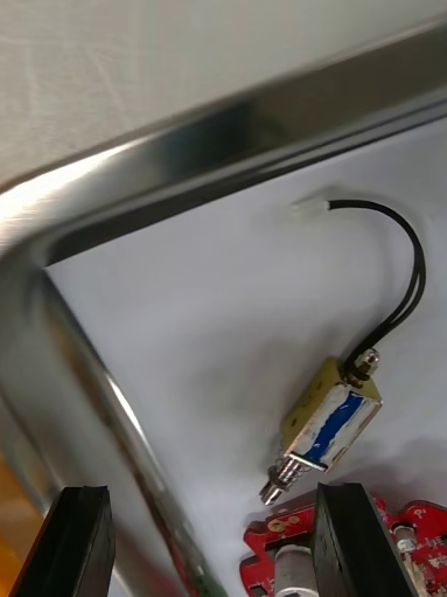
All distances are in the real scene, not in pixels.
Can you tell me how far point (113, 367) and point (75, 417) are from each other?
0.019 m

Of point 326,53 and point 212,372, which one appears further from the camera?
point 212,372

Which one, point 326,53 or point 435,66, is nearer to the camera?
point 435,66

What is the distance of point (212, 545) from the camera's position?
0.168 meters

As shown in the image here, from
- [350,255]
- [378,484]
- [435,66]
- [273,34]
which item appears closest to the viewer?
[435,66]

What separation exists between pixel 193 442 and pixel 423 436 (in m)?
0.076

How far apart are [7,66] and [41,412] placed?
86mm

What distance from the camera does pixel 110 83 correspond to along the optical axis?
0.110 m

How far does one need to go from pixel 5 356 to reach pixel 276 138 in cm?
7.9

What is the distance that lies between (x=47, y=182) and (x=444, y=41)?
79 mm

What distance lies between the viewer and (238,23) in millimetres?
106

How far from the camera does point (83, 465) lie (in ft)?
0.412

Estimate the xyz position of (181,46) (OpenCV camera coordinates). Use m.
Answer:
(-0.010, -0.061, 0.107)

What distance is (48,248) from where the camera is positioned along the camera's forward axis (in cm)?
11.4

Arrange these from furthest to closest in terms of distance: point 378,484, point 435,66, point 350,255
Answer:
point 378,484 > point 350,255 > point 435,66

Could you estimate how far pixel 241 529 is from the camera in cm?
16.6

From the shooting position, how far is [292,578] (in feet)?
0.493

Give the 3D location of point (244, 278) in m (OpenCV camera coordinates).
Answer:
(0.006, -0.006, 0.129)

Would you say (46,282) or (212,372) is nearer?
(46,282)

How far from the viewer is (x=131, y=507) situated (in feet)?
0.457

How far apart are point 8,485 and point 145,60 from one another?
5.48 inches

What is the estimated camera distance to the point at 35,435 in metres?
0.114

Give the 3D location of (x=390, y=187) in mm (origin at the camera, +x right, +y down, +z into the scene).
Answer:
(44, -30, 121)
